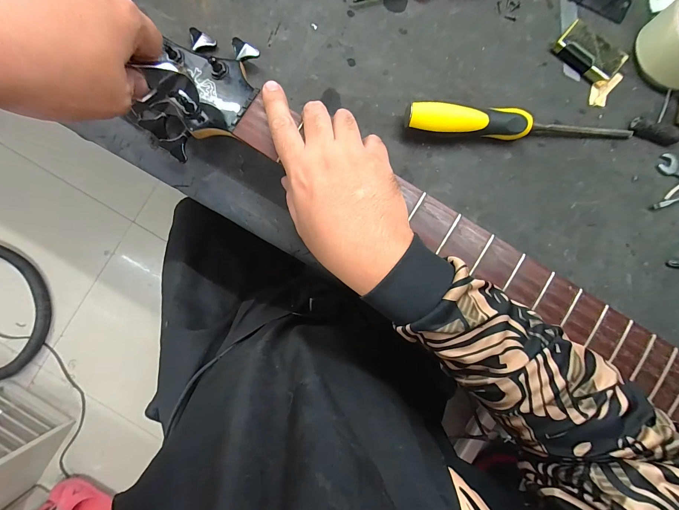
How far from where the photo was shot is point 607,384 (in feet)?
0.74

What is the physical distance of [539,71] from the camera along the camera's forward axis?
0.33 meters

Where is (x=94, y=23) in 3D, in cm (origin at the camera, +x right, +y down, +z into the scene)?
(-13.2, -12.4, 15.9)

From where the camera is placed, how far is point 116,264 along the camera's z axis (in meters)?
1.10

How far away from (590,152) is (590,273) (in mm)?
135

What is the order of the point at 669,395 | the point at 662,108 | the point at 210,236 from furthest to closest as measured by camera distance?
the point at 210,236 > the point at 662,108 > the point at 669,395

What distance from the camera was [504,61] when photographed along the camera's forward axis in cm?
33.1

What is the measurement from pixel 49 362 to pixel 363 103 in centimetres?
140.8

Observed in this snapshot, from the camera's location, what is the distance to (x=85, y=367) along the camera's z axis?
41.99 inches

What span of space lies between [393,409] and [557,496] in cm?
13.1

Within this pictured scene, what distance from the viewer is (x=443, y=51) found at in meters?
0.33

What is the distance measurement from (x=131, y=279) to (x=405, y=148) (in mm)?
1195

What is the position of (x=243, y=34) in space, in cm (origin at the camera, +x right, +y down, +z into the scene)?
(-10.7, -24.6, 33.0)

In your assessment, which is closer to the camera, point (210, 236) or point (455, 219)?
point (455, 219)

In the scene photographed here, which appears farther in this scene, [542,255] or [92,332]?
[92,332]

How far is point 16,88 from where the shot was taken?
14.1cm

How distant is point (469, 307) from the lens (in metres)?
0.22

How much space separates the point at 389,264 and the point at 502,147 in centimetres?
21.6

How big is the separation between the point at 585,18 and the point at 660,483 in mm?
440

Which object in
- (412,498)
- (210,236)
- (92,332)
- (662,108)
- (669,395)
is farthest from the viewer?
(92,332)

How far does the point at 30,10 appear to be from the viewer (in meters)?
0.14

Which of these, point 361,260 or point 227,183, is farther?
point 227,183

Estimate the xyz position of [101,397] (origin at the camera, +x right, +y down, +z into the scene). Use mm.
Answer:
(-869, 519, 1079)
